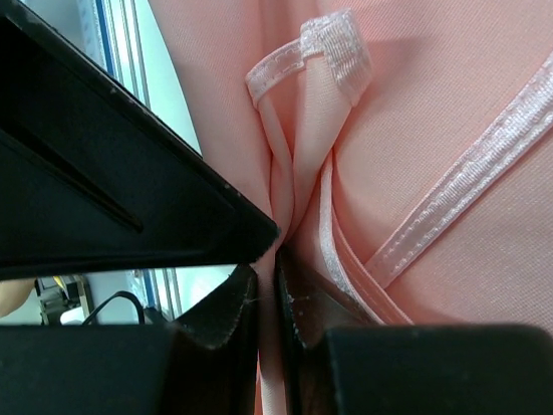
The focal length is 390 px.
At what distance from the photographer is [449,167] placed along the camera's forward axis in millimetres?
88

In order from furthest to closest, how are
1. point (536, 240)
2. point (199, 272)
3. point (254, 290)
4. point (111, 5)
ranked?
point (111, 5)
point (199, 272)
point (254, 290)
point (536, 240)

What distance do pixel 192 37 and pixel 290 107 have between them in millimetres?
40

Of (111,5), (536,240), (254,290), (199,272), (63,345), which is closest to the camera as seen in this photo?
(63,345)

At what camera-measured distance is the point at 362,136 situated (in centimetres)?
10.7

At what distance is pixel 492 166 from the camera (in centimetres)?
8.0

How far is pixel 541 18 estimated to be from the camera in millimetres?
69

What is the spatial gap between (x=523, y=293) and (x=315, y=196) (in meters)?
0.062

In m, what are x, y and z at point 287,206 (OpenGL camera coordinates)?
(0.004, 0.000, -0.128)

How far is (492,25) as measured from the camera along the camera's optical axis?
0.247 feet

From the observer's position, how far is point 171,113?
0.222 meters

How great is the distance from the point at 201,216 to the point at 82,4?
12.27 inches

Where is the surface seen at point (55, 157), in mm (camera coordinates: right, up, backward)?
(-52, 12, -91)

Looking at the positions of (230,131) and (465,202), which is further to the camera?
(230,131)

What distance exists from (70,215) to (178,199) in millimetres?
26

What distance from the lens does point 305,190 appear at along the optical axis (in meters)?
0.125

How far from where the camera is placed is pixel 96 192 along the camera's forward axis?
0.094 meters

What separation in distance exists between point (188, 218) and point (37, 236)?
0.037 metres

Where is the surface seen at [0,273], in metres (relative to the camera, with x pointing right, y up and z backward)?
(-0.064, -0.015, -0.090)

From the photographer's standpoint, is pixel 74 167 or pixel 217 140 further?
pixel 217 140

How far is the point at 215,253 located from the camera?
4.04 inches

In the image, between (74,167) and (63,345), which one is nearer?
(63,345)
